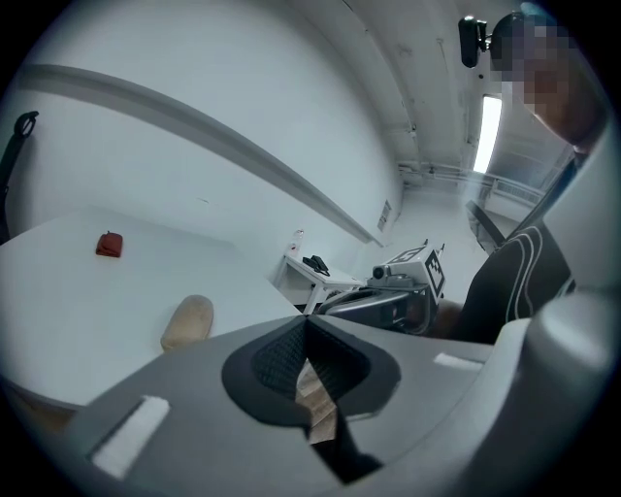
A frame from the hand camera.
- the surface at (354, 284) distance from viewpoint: 1.549 metres
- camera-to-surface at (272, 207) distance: 1.215 metres
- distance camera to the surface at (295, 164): 1.087 metres
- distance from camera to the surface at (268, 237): 1.279 metres
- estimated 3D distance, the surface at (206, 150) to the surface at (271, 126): 0.479 metres
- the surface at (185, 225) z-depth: 0.811 metres
